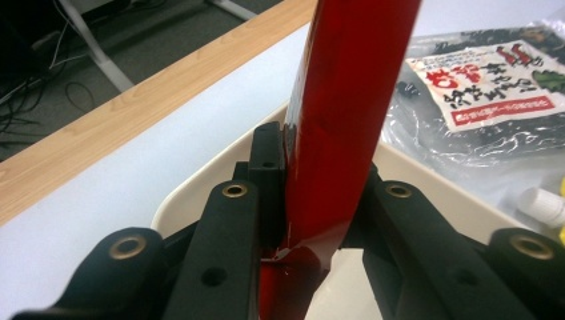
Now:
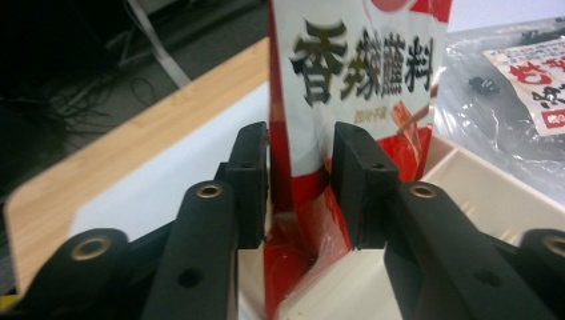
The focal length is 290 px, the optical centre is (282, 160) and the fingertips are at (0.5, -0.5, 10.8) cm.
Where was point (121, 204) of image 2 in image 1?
[56, 217]
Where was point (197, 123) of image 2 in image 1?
[140, 128]
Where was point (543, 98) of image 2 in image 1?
[451, 99]
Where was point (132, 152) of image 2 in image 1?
[66, 161]
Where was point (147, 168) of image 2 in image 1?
[84, 177]
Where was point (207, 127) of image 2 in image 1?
[150, 132]
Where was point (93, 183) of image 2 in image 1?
[20, 197]
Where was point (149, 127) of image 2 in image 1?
[86, 134]
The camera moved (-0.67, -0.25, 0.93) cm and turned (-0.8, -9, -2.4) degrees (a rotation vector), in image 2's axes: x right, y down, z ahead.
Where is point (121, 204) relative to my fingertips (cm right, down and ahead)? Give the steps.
In image 1: (56, 217)
Lens distortion: small
Corrected for the turn = (56, 217) rotated by (0.8, 9, 2.4) degrees = (120, 200)
Disparity in y = 200 − 204 = -4 px, too small to triangulate
Estimated depth ≈ 24.7 cm
Right of the camera = (x − centre x) × depth ÷ focal length = (121 − 282) × 24.7 ÷ 290 = -13.7 cm
Down from the camera = (y − centre y) × depth ÷ focal length = (204 − 160) × 24.7 ÷ 290 = 3.7 cm
Offset = (right, down, depth) − fingertips = (-13.7, 3.7, 24.7) − (0.5, -0.5, 10.8) = (-14.2, 4.2, 13.9) cm
Between the fingers? no
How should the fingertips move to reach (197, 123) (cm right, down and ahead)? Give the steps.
In image 1: (140, 128)
Lens distortion: small
Corrected for the turn = (140, 128) rotated by (0.8, 9, 2.4) degrees = (194, 121)
Disparity in x = 194 − 197 = -3 px, too small to triangulate
Estimated depth ≈ 30.9 cm
Right of the camera = (x − centre x) × depth ÷ focal length = (197 − 282) × 30.9 ÷ 290 = -9.1 cm
Down from the camera = (y − centre y) × depth ÷ focal length = (123 − 160) × 30.9 ÷ 290 = -3.9 cm
Offset = (right, down, depth) − fingertips = (-9.1, -3.9, 30.9) − (0.5, -0.5, 10.8) = (-9.6, -3.4, 20.1) cm
Between the fingers? no
